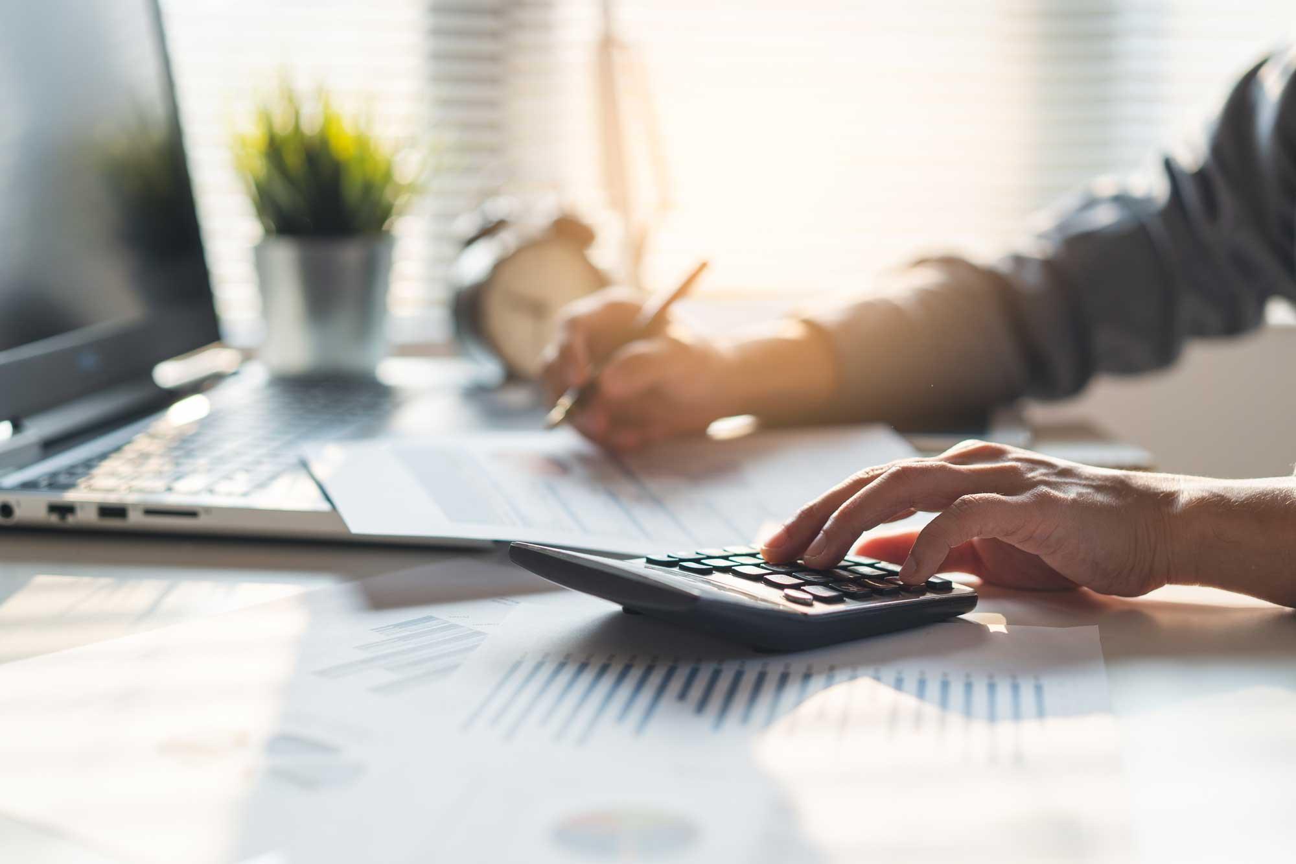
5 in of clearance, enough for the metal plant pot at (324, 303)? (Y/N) Y.
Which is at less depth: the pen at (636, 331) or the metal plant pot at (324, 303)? pen
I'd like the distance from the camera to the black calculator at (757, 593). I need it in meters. 0.611
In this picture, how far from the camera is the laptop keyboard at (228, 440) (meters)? 0.885
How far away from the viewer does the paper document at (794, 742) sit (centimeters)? 53.9
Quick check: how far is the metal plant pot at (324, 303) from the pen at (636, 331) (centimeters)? 28.2
